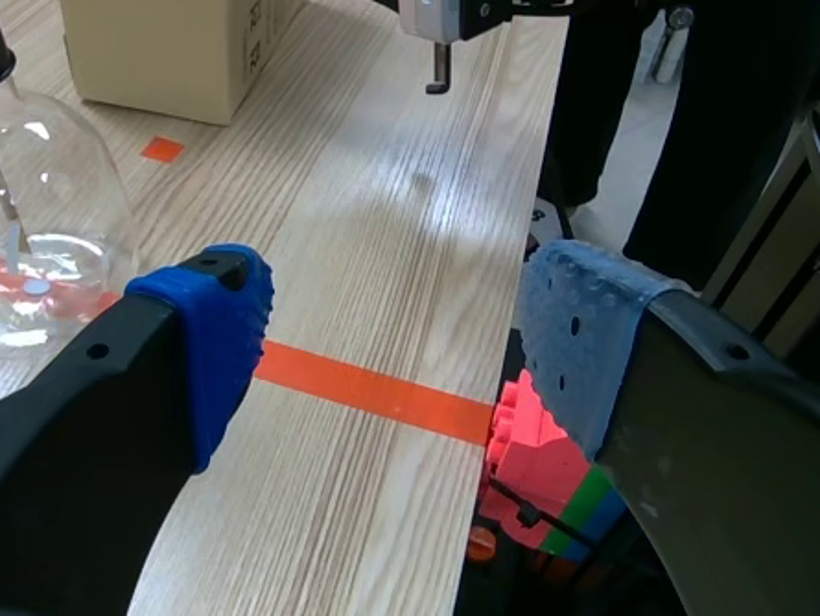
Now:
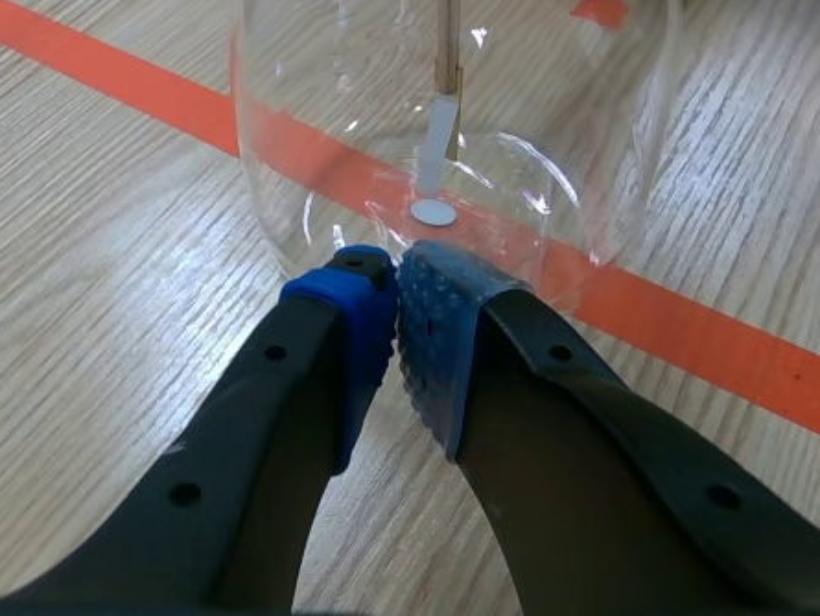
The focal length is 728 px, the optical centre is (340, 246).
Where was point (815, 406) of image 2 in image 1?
hidden
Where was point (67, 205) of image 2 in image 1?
out of view
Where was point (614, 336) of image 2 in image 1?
hidden
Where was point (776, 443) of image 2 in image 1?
hidden
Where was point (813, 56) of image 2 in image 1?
[274, 170]
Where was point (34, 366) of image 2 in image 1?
out of view
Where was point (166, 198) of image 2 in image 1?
out of view
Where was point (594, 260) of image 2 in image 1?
hidden
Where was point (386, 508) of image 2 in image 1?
out of view
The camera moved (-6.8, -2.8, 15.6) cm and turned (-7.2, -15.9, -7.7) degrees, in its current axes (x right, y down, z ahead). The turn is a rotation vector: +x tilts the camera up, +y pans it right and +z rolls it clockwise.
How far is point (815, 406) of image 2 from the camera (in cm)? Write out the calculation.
In image 1: hidden, so can't triangulate
Estimated depth ≈ 16.0 cm
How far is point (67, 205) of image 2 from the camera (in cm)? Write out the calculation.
In image 1: out of view, so can't triangulate
Estimated depth ≈ 21.4 cm
